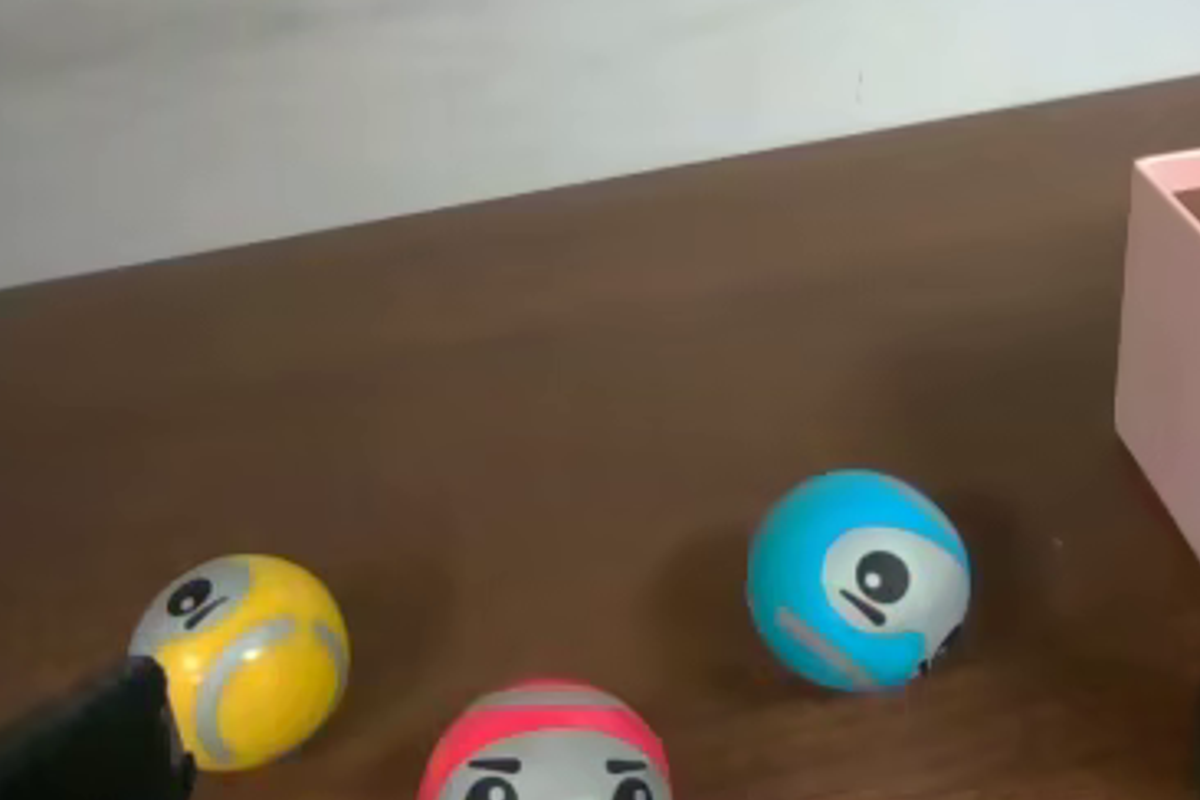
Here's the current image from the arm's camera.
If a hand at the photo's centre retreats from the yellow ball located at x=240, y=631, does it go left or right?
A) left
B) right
B
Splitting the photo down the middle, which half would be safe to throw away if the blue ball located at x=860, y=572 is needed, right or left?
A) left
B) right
A
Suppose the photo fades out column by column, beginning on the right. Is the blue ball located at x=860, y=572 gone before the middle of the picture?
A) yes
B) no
A
